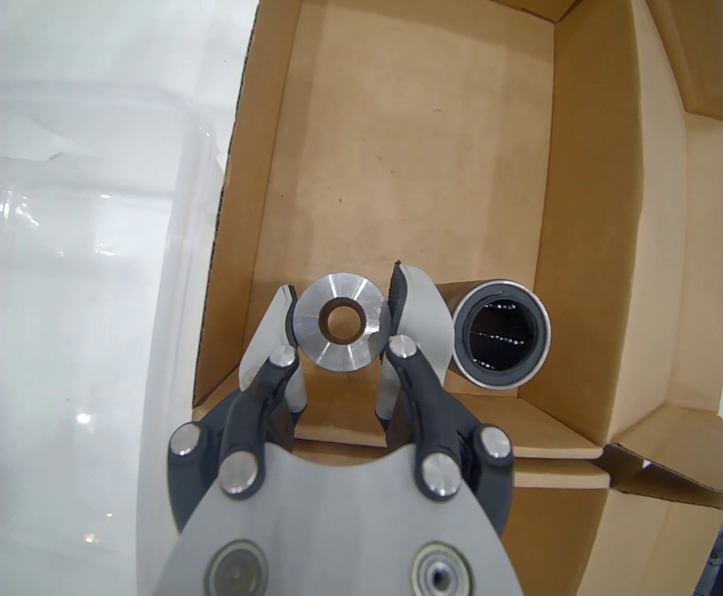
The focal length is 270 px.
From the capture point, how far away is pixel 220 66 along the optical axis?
0.588ft

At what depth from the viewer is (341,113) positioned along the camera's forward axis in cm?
18.4

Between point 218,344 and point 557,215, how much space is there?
23.4cm

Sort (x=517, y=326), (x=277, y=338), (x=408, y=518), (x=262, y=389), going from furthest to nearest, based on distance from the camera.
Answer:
(x=517, y=326) → (x=277, y=338) → (x=262, y=389) → (x=408, y=518)

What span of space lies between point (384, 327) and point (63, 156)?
18.8 cm

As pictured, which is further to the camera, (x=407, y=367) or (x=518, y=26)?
(x=518, y=26)

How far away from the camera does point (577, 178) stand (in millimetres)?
171

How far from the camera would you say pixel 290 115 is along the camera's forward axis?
0.18 meters

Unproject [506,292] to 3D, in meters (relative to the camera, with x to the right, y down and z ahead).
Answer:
(0.072, 0.001, 0.124)

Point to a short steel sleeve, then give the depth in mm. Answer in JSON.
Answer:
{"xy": [501, 337], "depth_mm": 137}

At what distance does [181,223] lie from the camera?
3.43 inches

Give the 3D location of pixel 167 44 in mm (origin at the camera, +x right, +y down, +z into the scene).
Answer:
(-132, -175, 176)

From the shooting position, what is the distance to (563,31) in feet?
0.61

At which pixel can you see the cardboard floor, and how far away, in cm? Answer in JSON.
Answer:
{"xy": [396, 169], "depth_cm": 18.7}

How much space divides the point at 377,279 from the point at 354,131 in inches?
4.13

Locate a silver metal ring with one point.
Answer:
[365, 337]

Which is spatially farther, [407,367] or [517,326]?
[517,326]

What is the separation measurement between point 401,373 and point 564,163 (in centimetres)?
20.5

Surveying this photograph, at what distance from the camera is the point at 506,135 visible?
0.19 meters

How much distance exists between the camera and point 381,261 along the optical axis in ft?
0.62
